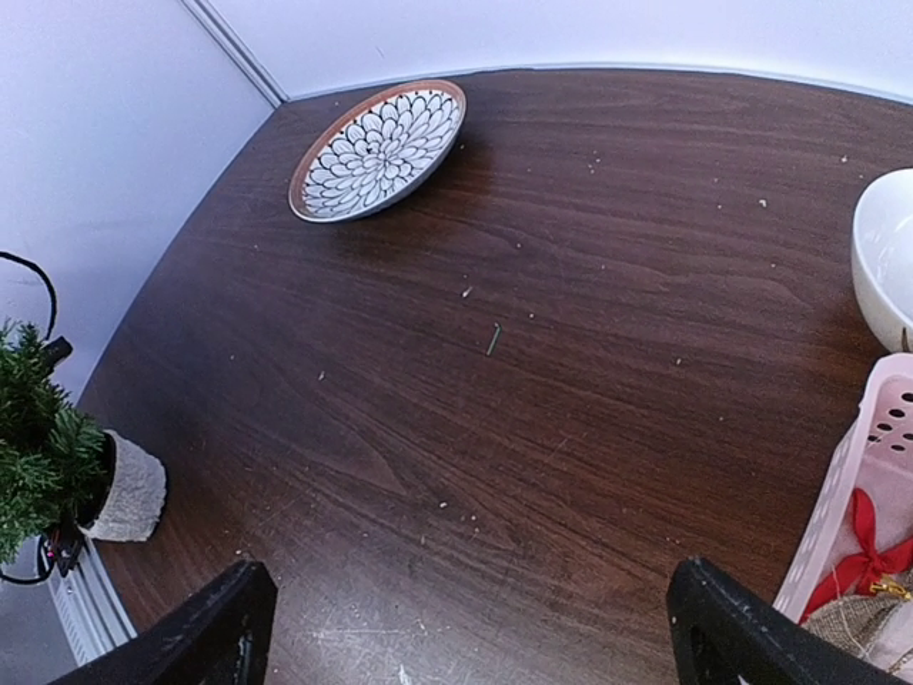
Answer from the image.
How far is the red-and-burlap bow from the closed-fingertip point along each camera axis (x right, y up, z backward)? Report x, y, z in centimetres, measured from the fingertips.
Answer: (17.5, -6.0, -6.8)
